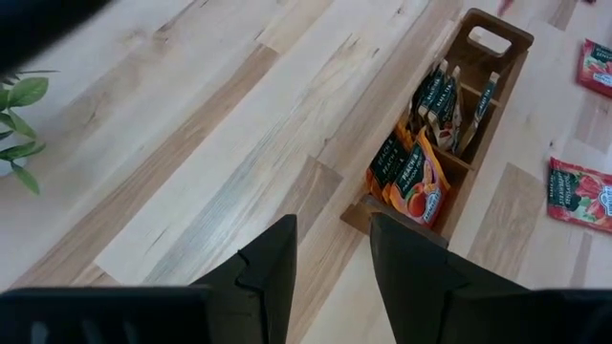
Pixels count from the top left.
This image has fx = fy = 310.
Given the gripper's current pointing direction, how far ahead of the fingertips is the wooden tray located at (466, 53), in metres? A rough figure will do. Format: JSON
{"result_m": 0.27}
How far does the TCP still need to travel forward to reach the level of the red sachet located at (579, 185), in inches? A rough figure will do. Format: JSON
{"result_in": 8}
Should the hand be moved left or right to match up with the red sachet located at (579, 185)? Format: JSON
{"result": "right"}
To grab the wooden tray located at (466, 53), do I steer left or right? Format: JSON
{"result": "right"}
